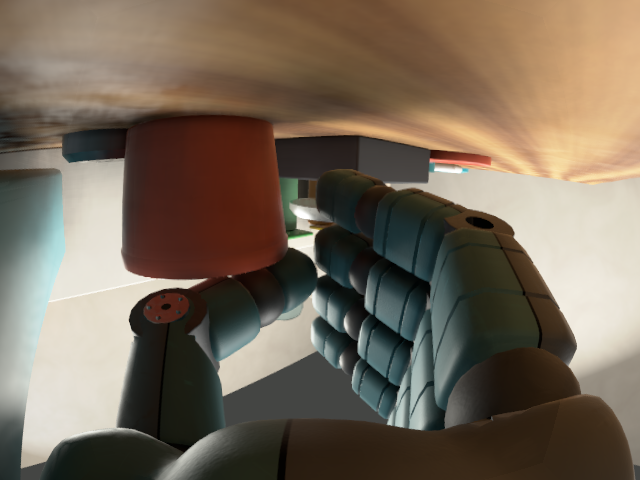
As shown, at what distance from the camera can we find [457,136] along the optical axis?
0.528 ft

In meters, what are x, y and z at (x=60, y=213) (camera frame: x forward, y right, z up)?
(0.170, -0.171, 0.017)

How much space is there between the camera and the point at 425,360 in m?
0.086

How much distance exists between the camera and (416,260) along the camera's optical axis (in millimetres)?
108

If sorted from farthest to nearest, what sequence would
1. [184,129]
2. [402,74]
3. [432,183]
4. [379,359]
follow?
[432,183] > [379,359] > [184,129] > [402,74]

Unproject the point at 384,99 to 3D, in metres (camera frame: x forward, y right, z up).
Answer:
(0.089, 0.019, 0.041)

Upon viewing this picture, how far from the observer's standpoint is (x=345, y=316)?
157 mm

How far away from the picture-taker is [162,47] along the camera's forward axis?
44mm

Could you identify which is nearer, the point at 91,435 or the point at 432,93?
the point at 91,435

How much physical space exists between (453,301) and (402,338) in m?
0.069

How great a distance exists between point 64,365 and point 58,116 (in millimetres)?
2185

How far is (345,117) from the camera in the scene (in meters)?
0.130

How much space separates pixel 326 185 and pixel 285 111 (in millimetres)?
37

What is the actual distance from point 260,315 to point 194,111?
0.088 metres

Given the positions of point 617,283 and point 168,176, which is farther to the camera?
point 617,283

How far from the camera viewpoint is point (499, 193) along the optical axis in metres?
1.978

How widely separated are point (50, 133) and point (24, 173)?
0.060 meters

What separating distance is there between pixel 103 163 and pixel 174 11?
0.264 metres

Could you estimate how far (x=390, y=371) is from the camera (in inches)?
5.23

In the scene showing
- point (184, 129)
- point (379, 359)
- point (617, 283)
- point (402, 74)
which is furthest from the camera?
point (617, 283)

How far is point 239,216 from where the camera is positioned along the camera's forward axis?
0.427ft

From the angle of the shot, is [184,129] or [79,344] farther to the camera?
[79,344]

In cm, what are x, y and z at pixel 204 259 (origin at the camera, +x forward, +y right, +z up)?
(12.4, -4.5, -0.8)
